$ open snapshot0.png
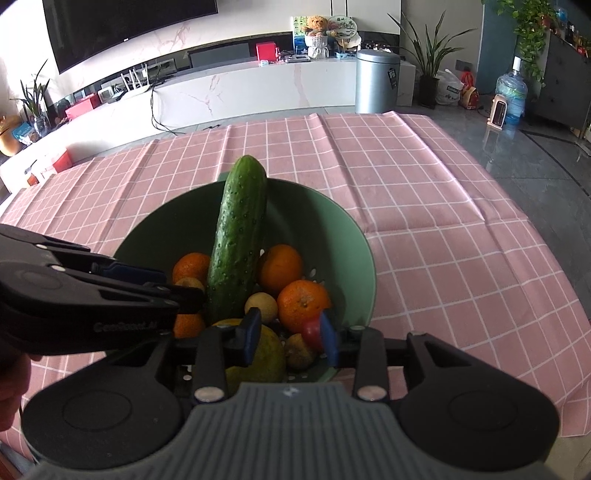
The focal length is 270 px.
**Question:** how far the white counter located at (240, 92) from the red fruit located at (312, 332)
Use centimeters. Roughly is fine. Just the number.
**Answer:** 160

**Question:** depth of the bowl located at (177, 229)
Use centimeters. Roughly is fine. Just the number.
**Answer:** 23

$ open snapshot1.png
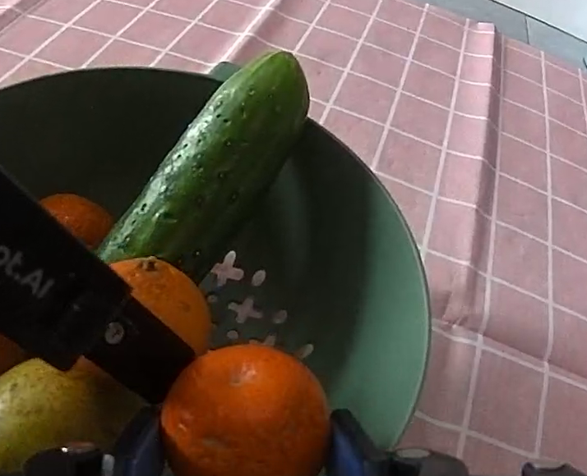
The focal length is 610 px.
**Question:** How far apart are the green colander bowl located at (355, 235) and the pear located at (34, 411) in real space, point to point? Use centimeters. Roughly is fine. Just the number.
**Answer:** 13

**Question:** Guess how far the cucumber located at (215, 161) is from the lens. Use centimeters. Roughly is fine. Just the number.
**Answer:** 21

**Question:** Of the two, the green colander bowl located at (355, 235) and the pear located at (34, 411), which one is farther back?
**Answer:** green colander bowl

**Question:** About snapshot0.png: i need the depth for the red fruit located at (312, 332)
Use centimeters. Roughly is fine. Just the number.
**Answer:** 18

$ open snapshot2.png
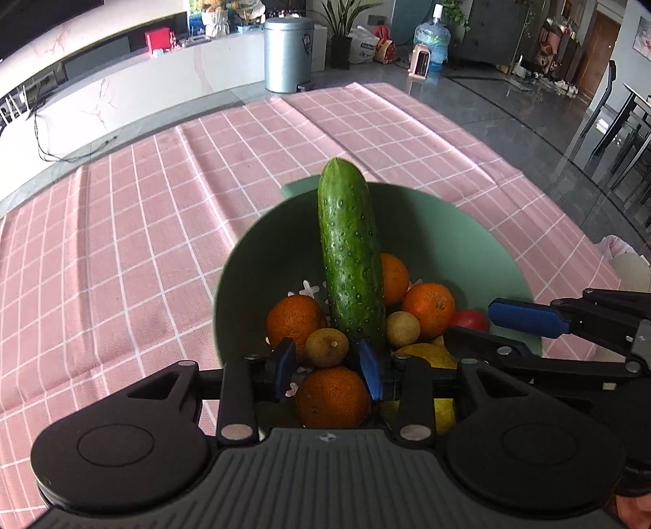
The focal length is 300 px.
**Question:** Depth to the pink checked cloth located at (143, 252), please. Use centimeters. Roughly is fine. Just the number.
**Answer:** 26

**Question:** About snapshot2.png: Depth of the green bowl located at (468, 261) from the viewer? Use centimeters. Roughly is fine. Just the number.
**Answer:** 21

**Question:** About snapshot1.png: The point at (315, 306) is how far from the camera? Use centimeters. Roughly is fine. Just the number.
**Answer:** 25

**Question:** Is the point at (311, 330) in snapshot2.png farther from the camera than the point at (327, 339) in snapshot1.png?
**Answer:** no

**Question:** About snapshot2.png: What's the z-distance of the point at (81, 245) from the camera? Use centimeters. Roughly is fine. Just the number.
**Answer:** 25

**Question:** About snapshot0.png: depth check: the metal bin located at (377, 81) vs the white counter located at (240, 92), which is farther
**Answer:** white counter

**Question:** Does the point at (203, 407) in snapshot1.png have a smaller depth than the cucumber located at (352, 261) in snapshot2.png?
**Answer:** yes

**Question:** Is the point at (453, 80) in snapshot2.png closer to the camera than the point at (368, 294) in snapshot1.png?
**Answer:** no

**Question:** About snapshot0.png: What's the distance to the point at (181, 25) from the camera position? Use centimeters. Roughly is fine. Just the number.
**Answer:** 120

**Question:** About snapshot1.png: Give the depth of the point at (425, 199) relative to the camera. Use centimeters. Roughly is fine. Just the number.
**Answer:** 34

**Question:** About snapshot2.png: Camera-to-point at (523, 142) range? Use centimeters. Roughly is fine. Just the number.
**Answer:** 138

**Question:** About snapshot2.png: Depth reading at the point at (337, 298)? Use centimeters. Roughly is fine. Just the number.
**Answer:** 19

